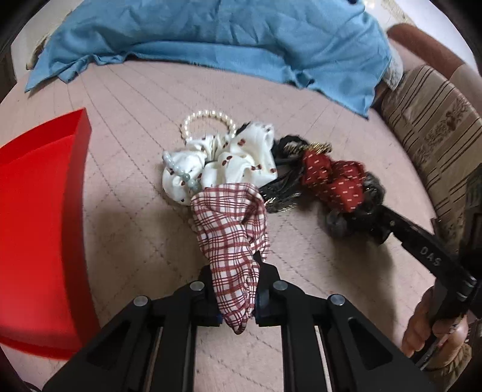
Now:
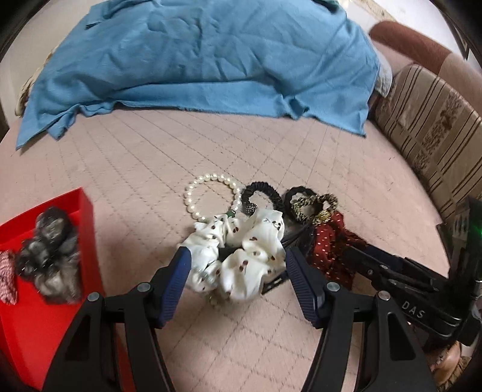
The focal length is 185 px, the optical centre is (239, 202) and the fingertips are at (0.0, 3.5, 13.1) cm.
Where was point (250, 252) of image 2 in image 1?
[239, 156]
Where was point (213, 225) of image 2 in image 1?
[203, 137]
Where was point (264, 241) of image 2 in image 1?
[252, 144]
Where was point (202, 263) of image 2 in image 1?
[185, 167]
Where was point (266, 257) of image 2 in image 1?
[253, 163]
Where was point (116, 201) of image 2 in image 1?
[114, 126]
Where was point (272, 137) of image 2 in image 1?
[274, 96]
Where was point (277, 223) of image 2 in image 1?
[266, 128]
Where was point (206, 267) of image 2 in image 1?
[189, 171]
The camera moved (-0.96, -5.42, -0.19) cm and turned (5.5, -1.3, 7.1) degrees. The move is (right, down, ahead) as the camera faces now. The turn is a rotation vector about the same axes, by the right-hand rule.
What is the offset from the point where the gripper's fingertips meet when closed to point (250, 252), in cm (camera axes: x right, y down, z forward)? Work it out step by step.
Match in image 1: (239, 156)
Lens distortion: small
Without the rotation = (239, 156) rotated by (-5.5, 1.3, -7.1) degrees = (239, 175)
Parallax in y = 175 - 252 = -77 px
Pixels from centre = 175 - 202 = -27 px
Depth = (focal length × move down - pixels from centre × move ahead) / parallax = (185 × (-5.42) - (-27) × (-0.19)) / (-77) = (-1002.7 - 5.13) / (-77) = -1007.83 / (-77) = 13.1 cm
Right of the camera ≈ 0.8 cm
Down from the camera ≈ 3.7 cm
Offset = (right, down, depth) - fingertips = (0.8, 3.7, 13.1) - (0.0, 3.5, 13.1) = (0.8, 0.2, 0.0) cm
Between the fingers? yes
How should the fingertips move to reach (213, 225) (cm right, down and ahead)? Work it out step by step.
Match in image 1: (203, 137)
Lens distortion: small
Without the rotation = (203, 137) rotated by (-5.5, 1.3, -7.1) degrees = (202, 161)
Parallax in y = 161 - 225 = -64 px
Pixels from centre = 161 - 202 = -41 px
Depth = (focal length × move down - pixels from centre × move ahead) / parallax = (185 × (-5.42) - (-41) × (-0.19)) / (-64) = (-1002.7 - 7.79) / (-64) = -1010.49 / (-64) = 15.8 cm
Right of the camera = (x - centre x) × depth / focal length = (213 - 239) × 15.8 / 185 = -2.2 cm
Down from the camera = (y - centre y) × depth / focal length = (225 - 202) × 15.8 / 185 = 2.0 cm
Offset = (right, down, depth) - fingertips = (-2.2, 2.0, 15.8) - (0.0, 3.5, 13.1) = (-2.2, -1.5, 2.7) cm
Between the fingers? no
